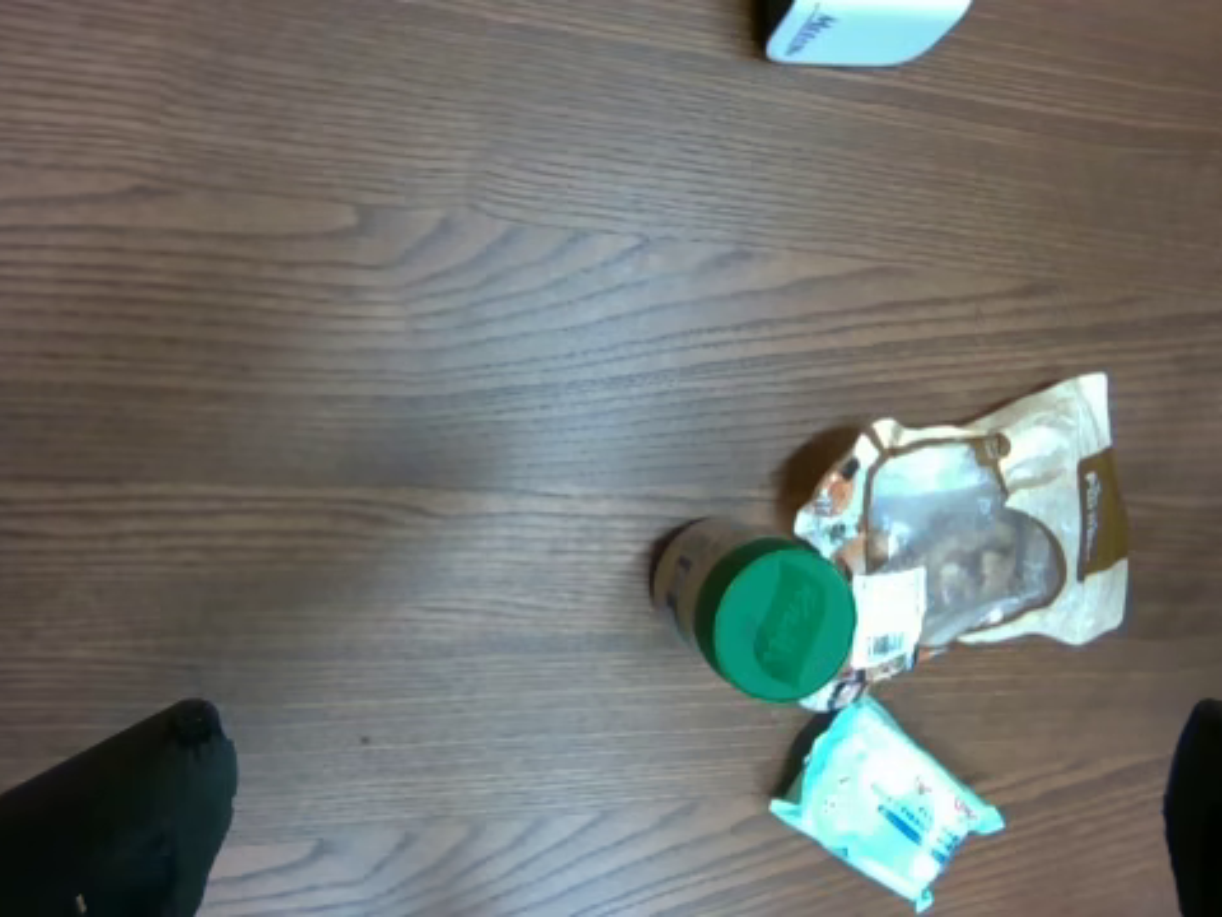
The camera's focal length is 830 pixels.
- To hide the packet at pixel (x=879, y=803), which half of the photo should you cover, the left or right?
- right
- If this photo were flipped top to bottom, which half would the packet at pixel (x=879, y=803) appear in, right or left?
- right
